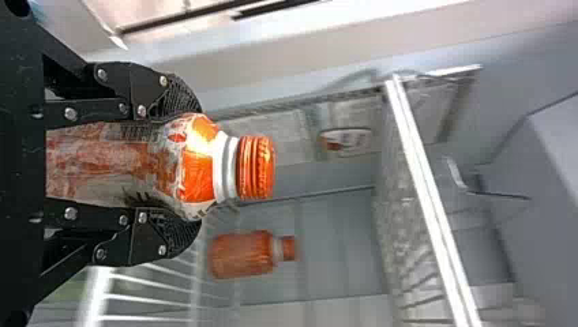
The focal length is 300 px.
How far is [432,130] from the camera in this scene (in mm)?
416

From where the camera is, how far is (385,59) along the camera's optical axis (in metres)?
0.30

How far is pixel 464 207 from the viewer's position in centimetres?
51.6

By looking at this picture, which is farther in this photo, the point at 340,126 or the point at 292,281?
the point at 292,281

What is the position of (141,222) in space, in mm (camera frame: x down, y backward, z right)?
(27, -133, -69)

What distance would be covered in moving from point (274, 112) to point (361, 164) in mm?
197

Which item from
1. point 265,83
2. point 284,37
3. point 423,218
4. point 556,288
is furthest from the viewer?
point 556,288

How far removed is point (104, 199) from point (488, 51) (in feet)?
1.17

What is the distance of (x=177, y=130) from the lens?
14.0 centimetres

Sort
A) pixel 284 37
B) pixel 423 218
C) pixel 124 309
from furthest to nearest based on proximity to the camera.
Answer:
1. pixel 124 309
2. pixel 284 37
3. pixel 423 218

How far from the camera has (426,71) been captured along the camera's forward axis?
0.32 m

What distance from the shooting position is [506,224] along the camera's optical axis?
0.48m

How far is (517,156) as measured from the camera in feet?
1.42

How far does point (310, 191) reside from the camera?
1.885ft

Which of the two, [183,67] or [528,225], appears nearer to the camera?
[183,67]

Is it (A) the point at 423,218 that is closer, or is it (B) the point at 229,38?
(A) the point at 423,218

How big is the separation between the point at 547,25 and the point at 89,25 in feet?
4.33

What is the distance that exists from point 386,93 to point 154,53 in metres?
0.23

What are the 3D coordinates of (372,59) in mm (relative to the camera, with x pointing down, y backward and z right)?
(-105, -300, 80)

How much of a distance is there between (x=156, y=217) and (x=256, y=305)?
0.46 m

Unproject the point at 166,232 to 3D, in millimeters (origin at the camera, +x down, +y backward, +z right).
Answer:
(35, -147, -63)

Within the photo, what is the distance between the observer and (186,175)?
0.14m

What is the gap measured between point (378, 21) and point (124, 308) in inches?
23.92
